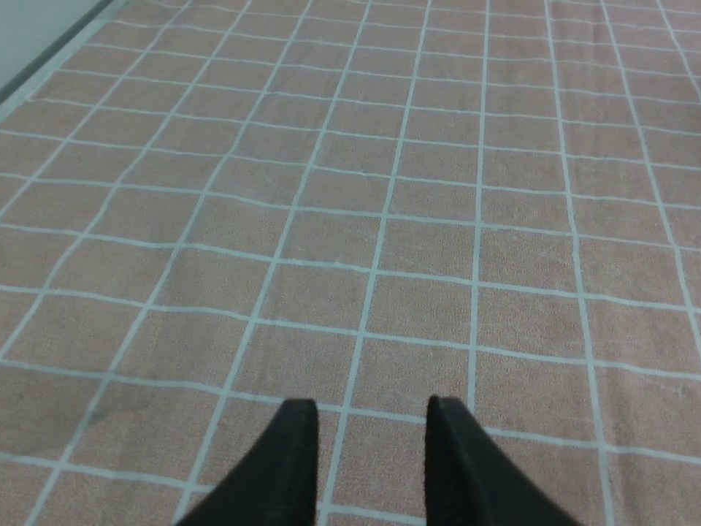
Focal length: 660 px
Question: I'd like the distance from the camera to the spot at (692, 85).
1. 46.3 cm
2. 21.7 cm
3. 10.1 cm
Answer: 1. 46.3 cm

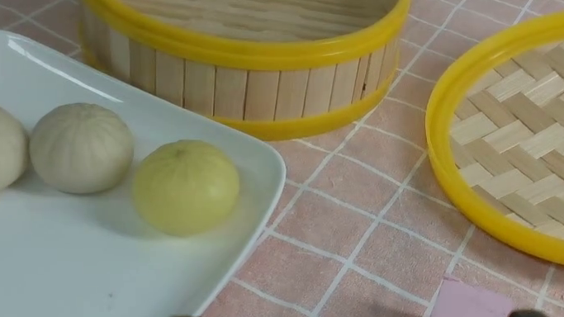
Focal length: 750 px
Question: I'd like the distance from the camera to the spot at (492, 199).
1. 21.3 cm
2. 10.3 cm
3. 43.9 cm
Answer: 3. 43.9 cm

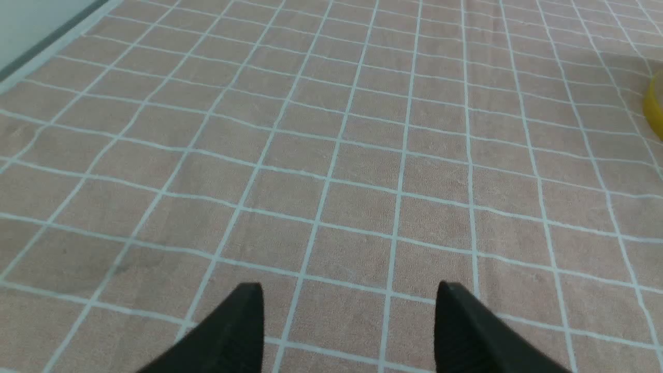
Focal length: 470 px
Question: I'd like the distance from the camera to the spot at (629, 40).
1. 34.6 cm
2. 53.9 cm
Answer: 2. 53.9 cm

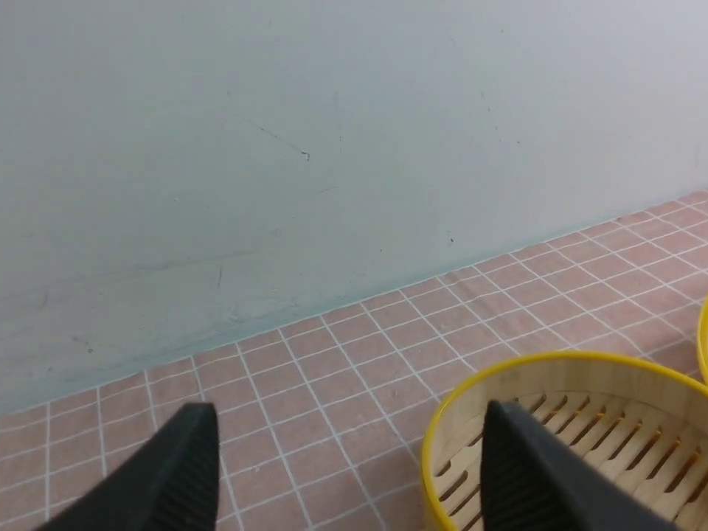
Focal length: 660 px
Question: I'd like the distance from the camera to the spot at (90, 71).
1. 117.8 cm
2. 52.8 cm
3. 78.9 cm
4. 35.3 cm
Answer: 2. 52.8 cm

